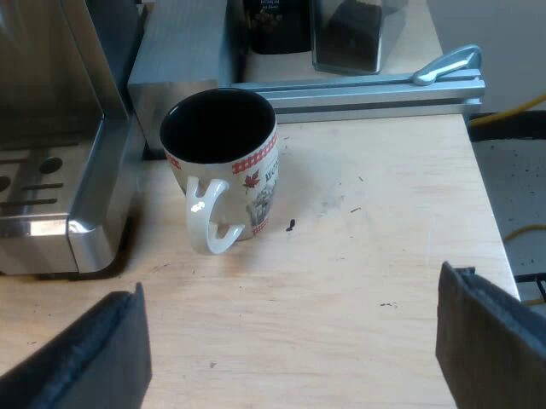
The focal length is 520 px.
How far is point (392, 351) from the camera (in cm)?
35.5
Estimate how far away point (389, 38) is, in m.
0.594
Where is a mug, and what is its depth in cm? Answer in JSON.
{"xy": [227, 162], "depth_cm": 34.2}
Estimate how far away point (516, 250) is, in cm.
135.3
